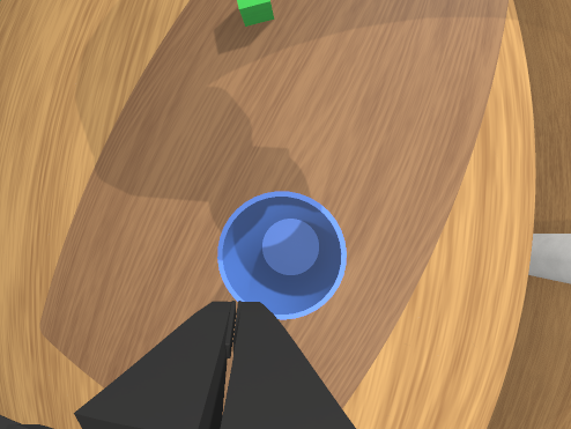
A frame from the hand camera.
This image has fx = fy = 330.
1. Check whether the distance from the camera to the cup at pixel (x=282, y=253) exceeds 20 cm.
yes
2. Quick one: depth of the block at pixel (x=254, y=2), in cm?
24.6 cm
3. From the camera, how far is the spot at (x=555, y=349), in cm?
43.3 cm
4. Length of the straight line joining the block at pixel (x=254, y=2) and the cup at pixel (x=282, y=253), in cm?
21.9 cm
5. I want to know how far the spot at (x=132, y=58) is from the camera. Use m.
0.286 m
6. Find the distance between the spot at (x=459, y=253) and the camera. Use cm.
25.3 cm
